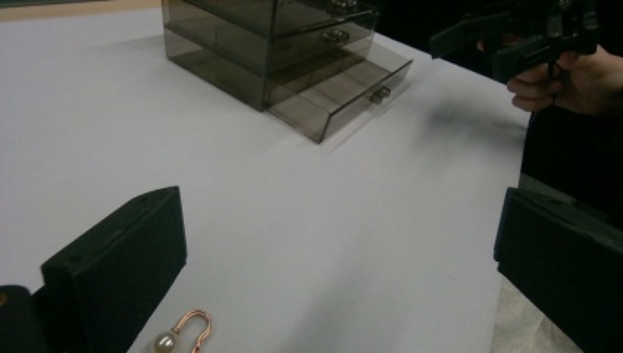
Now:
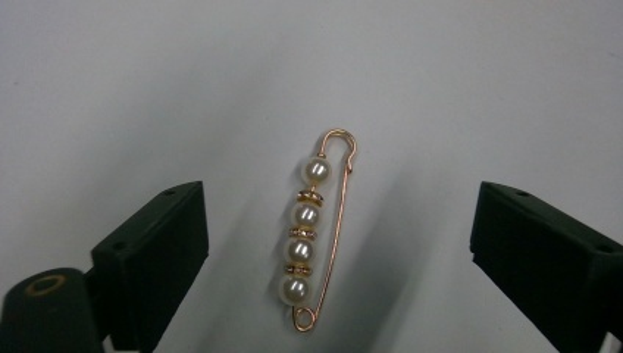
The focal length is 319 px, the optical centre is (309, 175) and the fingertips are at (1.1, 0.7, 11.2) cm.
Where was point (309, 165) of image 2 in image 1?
[159, 337]
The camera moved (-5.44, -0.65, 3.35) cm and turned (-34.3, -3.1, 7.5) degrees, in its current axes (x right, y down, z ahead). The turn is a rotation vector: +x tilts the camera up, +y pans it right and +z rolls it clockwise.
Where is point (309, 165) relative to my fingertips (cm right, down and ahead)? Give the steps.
Match in image 1: (159, 337)
Lens distortion: small
Without the rotation = (159, 337) rotated by (34.3, 3.1, -7.5) degrees = (203, 147)
Parallax in x = 203 - 309 = -106 px
Pixels from centre = 203 - 309 = -106 px
Depth = (focal length * move right - pixels from centre * move ahead) / parallax = (319 * (-5.44) - (-106) * 3.35) / (-106) = (-1735.36 - (-355.1)) / (-106) = -1380.26 / (-106) = 13.0 cm
Right of the camera = (x - centre x) * depth / focal length = (309 - 309) * 13.0 / 319 = 0.0 cm
Down from the camera = (y - centre y) * depth / focal length = (165 - 175) * 13.0 / 319 = -0.4 cm
From the fingertips = (right, down, depth) - fingertips = (0.0, -0.4, 13.0) - (1.1, 0.7, 11.2) = (-1.1, -1.1, 1.8) cm
Between the fingers? no
